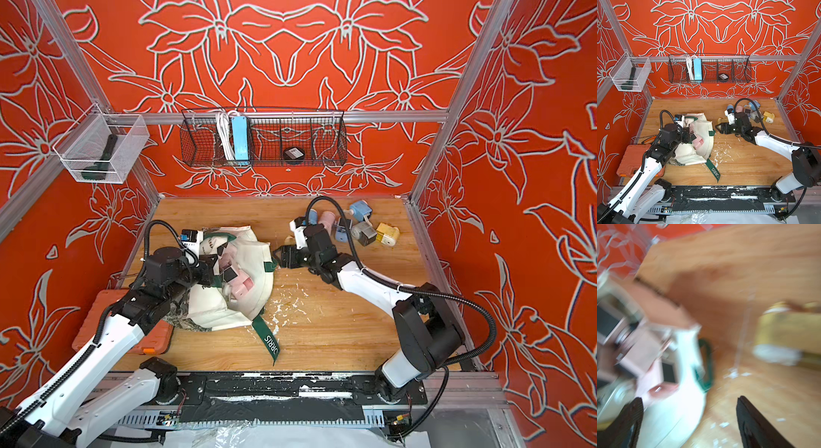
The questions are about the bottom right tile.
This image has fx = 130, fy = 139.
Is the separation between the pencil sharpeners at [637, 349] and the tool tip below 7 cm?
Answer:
No.
